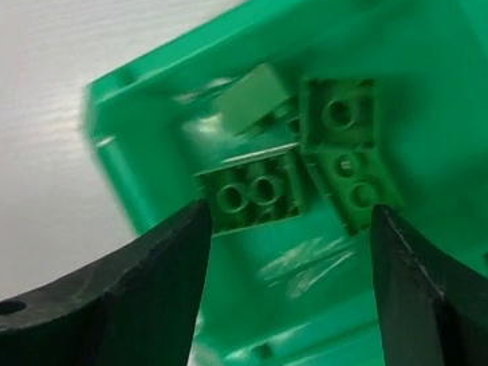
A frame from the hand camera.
Prompt: How far do the arm's fingertips sit from the bright green tray at (444, 87)?
Response: Roughly 4.6 inches.

